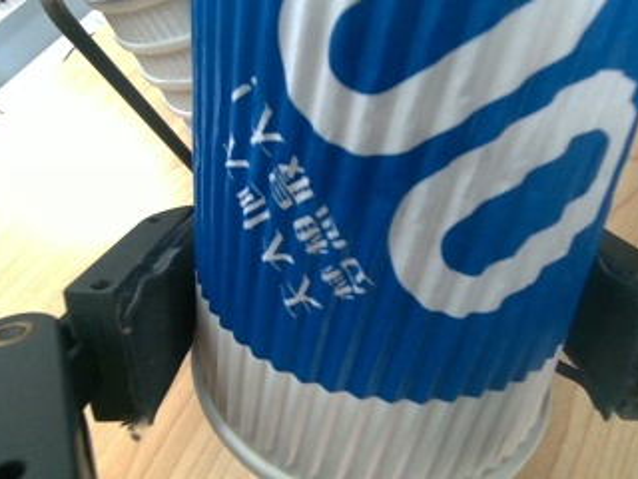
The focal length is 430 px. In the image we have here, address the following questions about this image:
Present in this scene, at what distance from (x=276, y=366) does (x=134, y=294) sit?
0.085 feet

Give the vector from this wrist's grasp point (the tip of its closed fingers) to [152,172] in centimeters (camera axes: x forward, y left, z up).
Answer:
(17.3, 12.2, 5.1)

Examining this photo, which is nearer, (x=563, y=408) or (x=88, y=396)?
(x=88, y=396)

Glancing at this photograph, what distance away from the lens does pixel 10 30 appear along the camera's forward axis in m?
1.519

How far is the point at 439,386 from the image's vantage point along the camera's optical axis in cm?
6.2

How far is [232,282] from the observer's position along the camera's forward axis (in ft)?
0.216

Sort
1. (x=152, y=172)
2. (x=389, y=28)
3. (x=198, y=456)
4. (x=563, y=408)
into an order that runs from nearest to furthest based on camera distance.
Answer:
(x=389, y=28) < (x=563, y=408) < (x=198, y=456) < (x=152, y=172)

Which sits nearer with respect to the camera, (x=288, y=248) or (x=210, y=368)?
(x=288, y=248)

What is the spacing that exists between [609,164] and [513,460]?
2.06 inches

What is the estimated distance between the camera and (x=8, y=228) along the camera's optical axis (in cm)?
30.9

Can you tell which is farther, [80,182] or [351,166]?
[80,182]

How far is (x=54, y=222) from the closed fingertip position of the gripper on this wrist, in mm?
263

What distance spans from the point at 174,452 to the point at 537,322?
16.4 cm

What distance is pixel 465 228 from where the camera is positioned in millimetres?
52

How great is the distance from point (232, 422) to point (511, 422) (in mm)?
48

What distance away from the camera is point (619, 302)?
0.222 feet

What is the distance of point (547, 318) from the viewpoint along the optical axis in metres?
0.061

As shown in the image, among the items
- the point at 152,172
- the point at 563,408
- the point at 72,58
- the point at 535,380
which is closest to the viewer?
the point at 535,380

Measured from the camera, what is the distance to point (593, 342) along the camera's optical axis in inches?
2.95

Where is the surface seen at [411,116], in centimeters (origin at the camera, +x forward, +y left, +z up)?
(4.7, -1.0, 1.4)

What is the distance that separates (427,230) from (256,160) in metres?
0.023

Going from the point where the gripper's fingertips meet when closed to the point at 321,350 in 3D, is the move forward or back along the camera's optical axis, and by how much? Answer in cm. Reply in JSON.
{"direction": "back", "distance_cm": 5.1}

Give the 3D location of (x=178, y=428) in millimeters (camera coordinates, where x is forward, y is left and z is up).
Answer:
(181, 58, -78)

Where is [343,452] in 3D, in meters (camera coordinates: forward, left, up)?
(0.068, -0.004, -0.033)

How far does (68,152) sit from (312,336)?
345mm

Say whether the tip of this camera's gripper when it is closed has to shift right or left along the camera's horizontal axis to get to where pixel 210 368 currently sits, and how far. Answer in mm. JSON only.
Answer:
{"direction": "left", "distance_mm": 34}

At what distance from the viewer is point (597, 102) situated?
0.156ft
